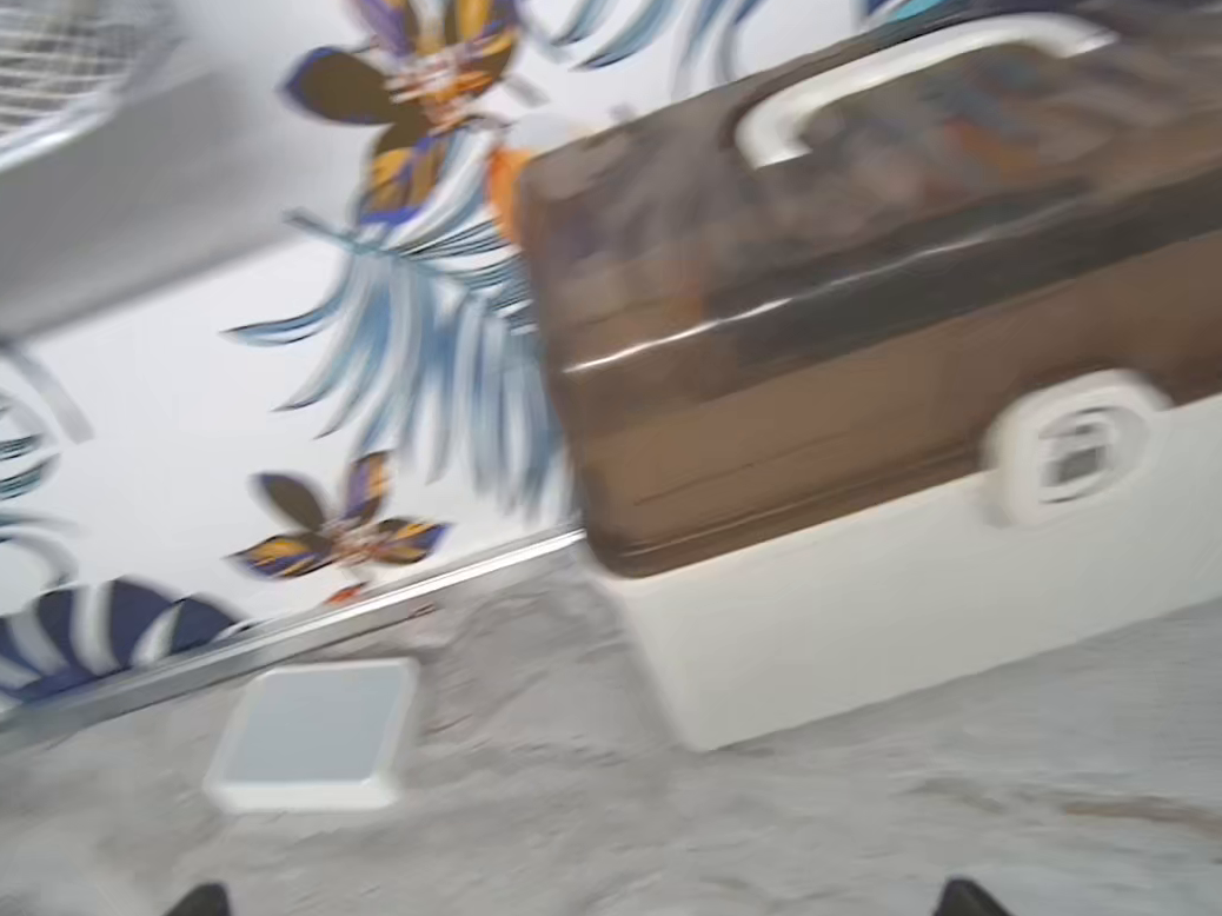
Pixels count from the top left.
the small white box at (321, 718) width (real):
8 cm
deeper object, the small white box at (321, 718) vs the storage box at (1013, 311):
the small white box
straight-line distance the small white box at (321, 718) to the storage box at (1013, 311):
37 cm
